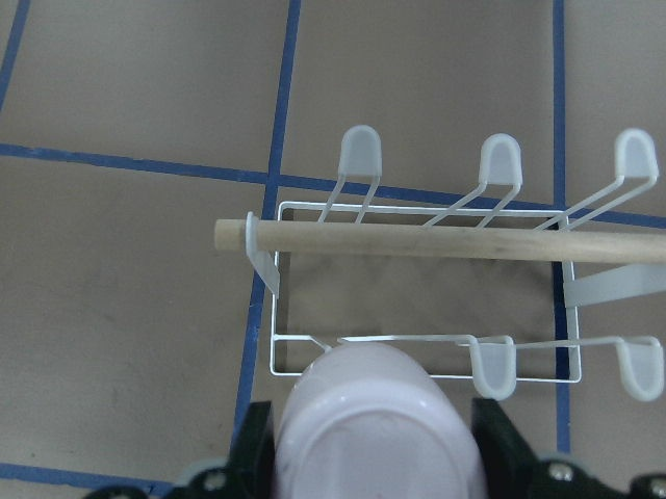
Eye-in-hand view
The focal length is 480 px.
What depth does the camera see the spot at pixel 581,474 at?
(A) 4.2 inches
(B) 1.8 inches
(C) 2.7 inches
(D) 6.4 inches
(A)

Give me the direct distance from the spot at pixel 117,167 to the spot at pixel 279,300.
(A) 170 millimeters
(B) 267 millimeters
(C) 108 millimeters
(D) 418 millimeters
(A)

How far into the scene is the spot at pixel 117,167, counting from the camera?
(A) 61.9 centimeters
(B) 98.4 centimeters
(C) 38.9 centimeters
(C)

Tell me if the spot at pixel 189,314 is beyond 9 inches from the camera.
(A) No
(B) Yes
(B)

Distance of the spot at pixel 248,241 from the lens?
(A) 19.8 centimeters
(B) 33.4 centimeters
(A)

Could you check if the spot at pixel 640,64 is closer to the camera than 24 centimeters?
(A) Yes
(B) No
(B)

